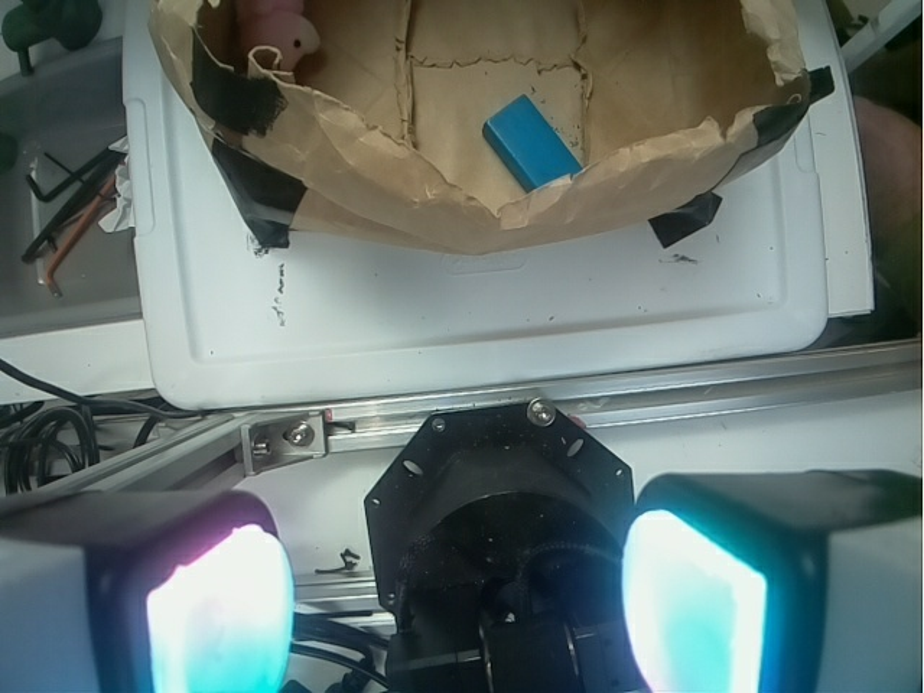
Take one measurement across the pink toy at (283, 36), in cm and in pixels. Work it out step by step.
Real span ~ 4.3 cm
Edges: (240, 36), (318, 36)
Span in the image = 318 - 240 = 78 px
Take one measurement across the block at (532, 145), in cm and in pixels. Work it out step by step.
Real span ~ 3.4 cm
Edges: (505, 166), (554, 130)
Span in the image = sqrt((554 - 505)**2 + (166 - 130)**2) = 61 px
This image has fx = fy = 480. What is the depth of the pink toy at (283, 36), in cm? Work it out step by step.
Depth = focal length * real span / span in the image = 480 * 4.3 / 78 = 26.5 cm
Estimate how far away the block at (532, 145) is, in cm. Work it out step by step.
Depth = focal length * real span / span in the image = 480 * 3.4 / 61 = 26.8 cm
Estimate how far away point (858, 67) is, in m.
0.270
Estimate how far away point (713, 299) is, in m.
0.273
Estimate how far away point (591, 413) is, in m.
0.273
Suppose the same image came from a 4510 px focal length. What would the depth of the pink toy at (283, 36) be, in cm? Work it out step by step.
Depth = focal length * real span / span in the image = 4510 * 4.3 / 78 = 248.6 cm
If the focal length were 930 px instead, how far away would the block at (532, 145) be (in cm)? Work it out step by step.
Depth = focal length * real span / span in the image = 930 * 3.4 / 61 = 51.8 cm
